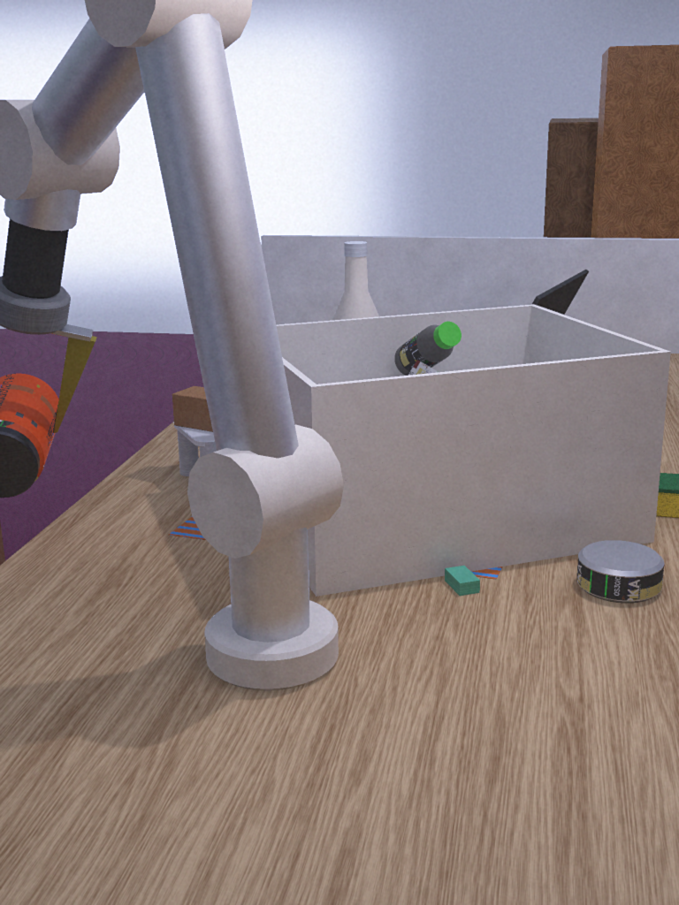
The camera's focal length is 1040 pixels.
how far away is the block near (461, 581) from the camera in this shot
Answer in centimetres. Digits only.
105.7
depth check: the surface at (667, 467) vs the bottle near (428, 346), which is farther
surface at (667, 467)
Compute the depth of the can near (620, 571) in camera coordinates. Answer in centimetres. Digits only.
102.6
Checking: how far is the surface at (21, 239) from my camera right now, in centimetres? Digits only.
101.6
